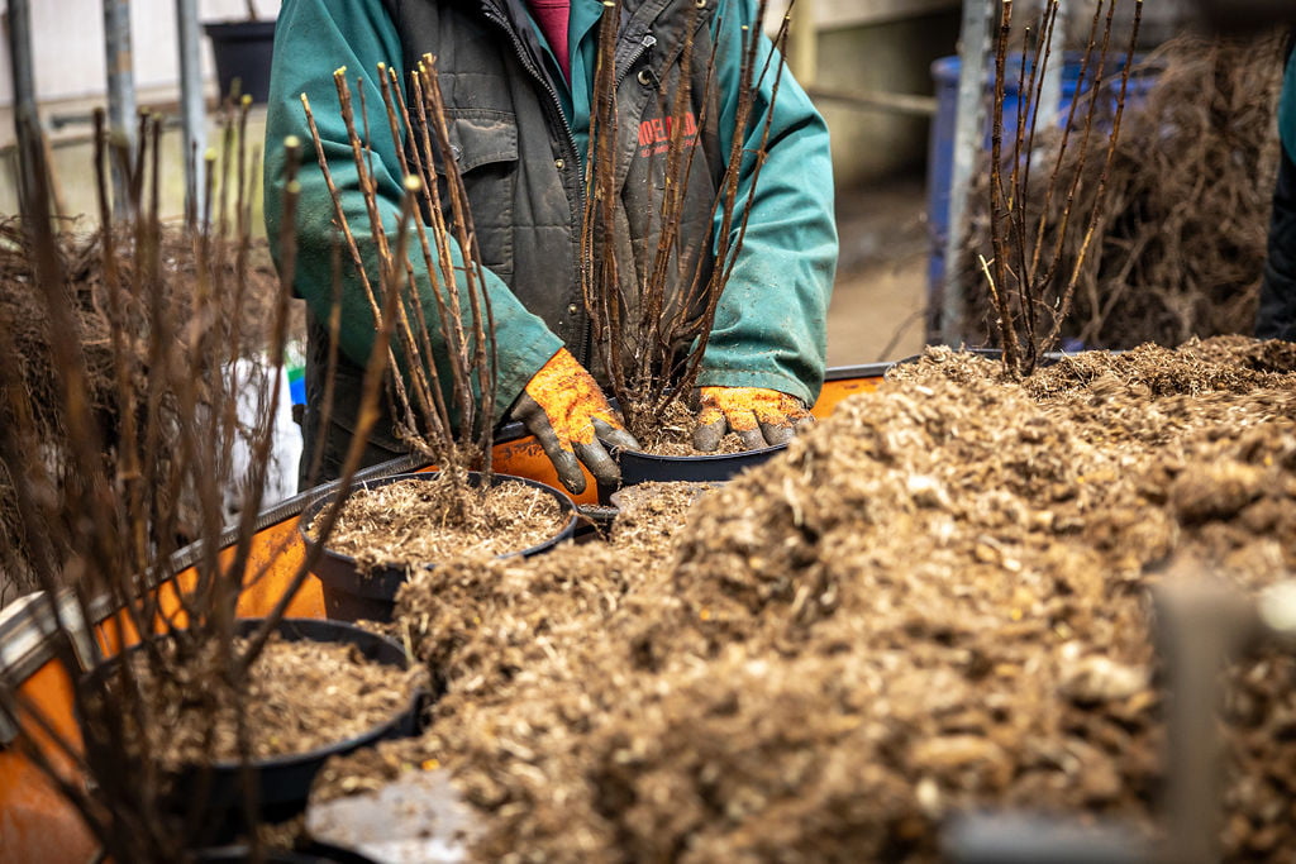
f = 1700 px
Input: Depth order question: does the point at (914, 547) come after the orange work glove located at (572, 421) going away from the camera?
Output: Nope.
Input: If I drew a straight line from the bundle of bare branches located at (408, 300) to the jacket zipper located at (571, 148), how long would it be in feet? Tell me briefly.
Output: Straight line: 1.2 feet.
Input: Estimate the camera's range to the jacket zipper located at (571, 148). Answer in feet. Tell me briefly.
Output: 8.0 feet.
Input: If I'm looking through this camera, how far away is the black plastic pot located at (291, 768) in feet? Tell me briefly.
Output: The camera is 5.2 feet from the black plastic pot located at (291, 768).
